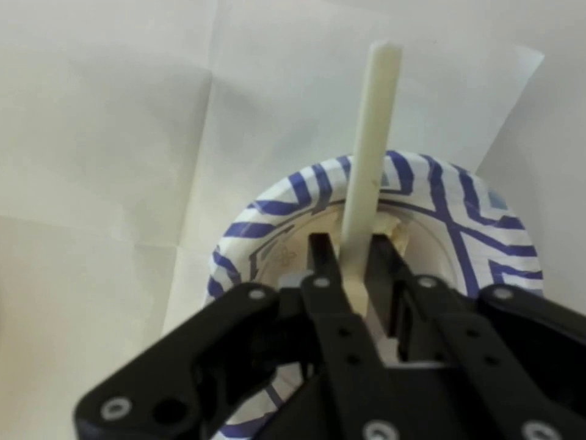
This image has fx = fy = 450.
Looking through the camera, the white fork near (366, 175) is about 15.5 centimeters away.
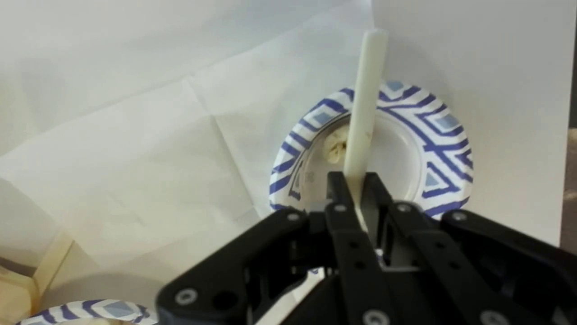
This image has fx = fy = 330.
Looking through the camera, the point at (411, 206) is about 12.9 centimeters away.
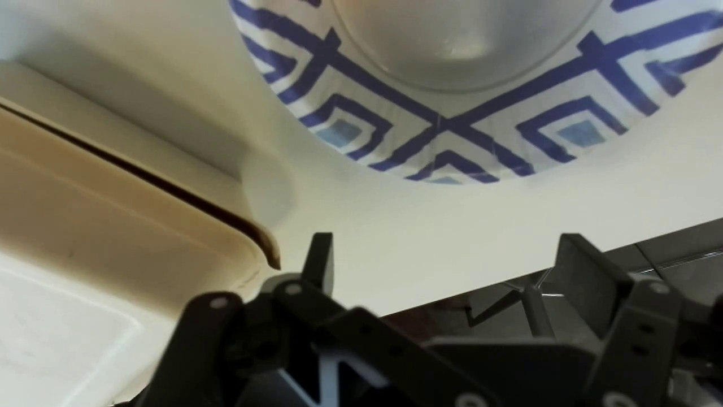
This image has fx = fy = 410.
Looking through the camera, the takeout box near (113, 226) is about 14.4 centimeters away.
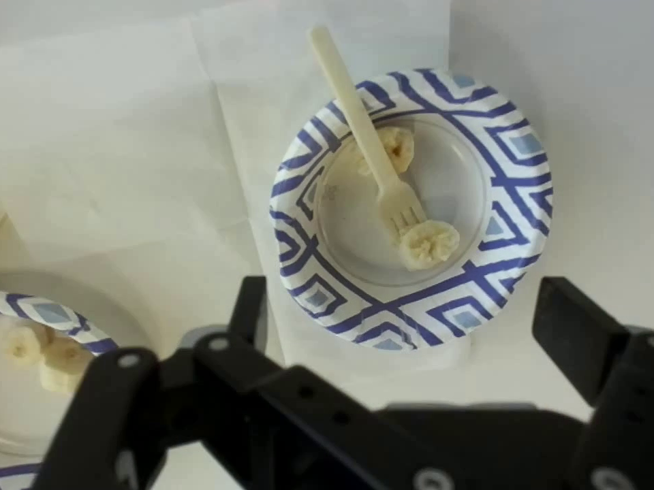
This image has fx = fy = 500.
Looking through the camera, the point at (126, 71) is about 25.3 centimeters away.
